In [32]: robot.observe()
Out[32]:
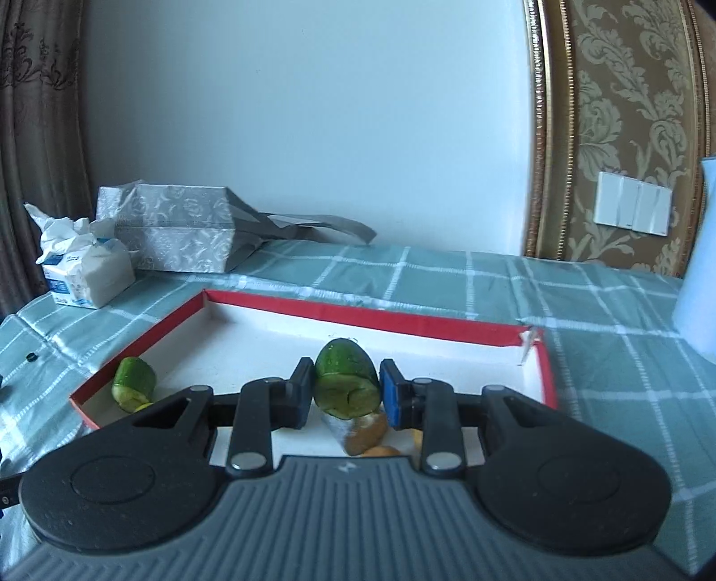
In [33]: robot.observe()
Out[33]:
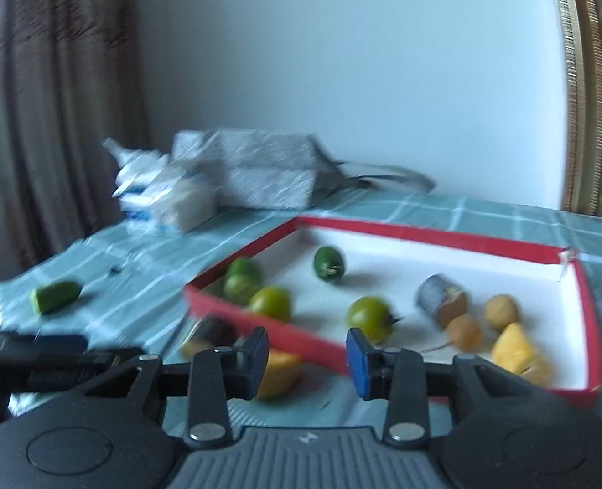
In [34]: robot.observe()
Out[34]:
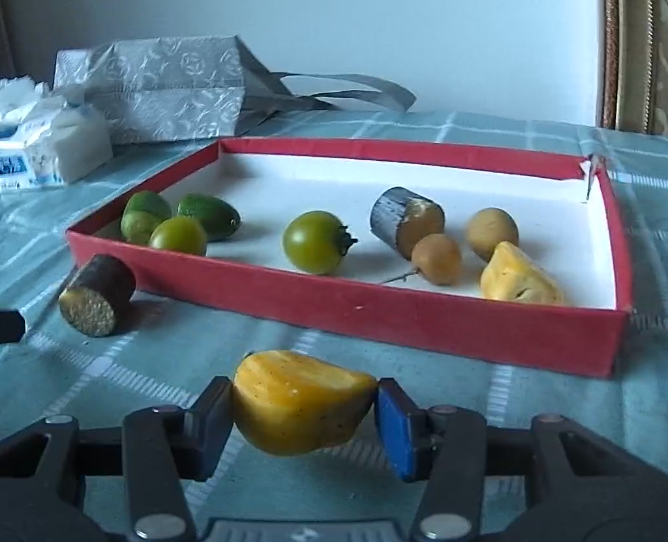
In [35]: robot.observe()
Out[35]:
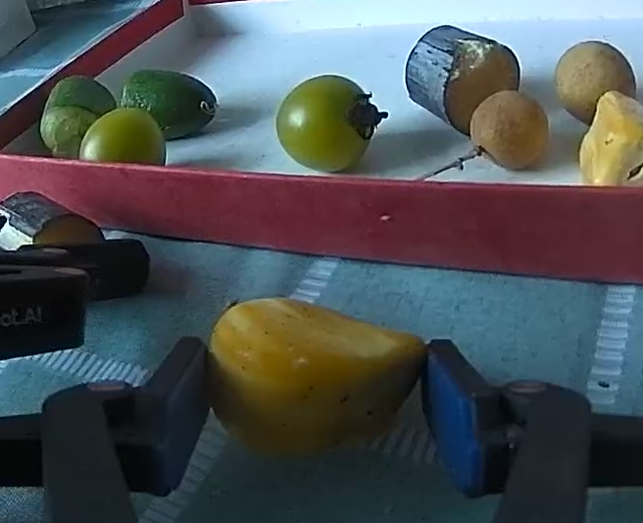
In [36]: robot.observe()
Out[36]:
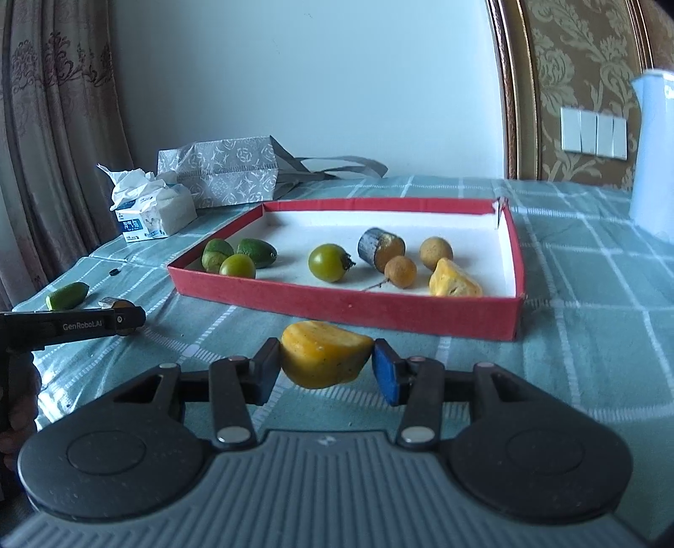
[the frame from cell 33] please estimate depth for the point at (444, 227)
The camera sees the point at (444, 227) at a depth of 0.419 m.
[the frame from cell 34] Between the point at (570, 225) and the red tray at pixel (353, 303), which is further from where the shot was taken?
Depth comparison of the red tray at pixel (353, 303) and the point at (570, 225): the farther is the point at (570, 225).
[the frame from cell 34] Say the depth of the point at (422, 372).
From where the picture was taken, the point at (422, 372) is about 0.201 m away.
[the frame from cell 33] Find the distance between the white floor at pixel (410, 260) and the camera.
The white floor at pixel (410, 260) is at a depth of 0.341 m.
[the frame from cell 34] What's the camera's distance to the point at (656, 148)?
From the lens, the point at (656, 148) is about 0.436 m away.
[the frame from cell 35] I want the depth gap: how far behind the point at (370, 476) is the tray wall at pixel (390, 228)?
The front-to-back separation from the point at (370, 476) back to the tray wall at pixel (390, 228) is 0.041 m.
